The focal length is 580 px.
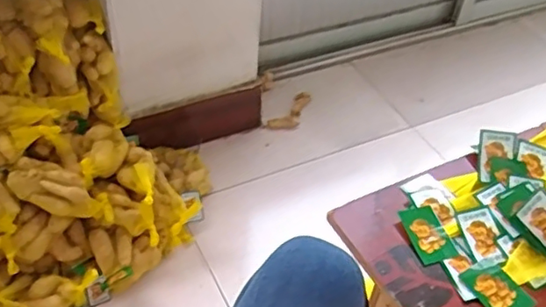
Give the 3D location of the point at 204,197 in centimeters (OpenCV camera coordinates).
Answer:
(-13.8, 9.0, 118.6)

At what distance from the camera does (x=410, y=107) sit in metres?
1.491

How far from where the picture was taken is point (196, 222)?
113.9 cm

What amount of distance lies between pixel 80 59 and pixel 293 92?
56.0 centimetres

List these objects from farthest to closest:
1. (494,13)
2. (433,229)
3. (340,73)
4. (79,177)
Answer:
(494,13)
(340,73)
(79,177)
(433,229)

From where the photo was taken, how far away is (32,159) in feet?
3.219

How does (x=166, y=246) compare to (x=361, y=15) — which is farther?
(x=361, y=15)

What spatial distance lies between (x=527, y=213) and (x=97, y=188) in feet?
2.307

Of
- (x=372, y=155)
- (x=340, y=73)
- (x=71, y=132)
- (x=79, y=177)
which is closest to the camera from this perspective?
(x=79, y=177)

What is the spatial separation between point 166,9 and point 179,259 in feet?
1.559

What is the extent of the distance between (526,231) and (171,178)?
738mm

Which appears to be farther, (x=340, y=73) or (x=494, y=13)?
(x=494, y=13)

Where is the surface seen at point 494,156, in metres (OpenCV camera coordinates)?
(0.235, 0.003, 0.617)

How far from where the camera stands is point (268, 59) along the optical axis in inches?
58.61

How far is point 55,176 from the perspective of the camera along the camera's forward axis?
3.053 feet

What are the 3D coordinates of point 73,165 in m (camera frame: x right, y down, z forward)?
(-0.345, 0.020, 1.006)

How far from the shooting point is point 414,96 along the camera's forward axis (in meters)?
1.514

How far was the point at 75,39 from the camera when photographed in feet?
3.366

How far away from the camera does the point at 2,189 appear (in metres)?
0.917

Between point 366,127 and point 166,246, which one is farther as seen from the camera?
point 366,127

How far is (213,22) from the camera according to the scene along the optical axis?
1.183 meters

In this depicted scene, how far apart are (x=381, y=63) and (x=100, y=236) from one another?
0.923 meters

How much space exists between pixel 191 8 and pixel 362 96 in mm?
539
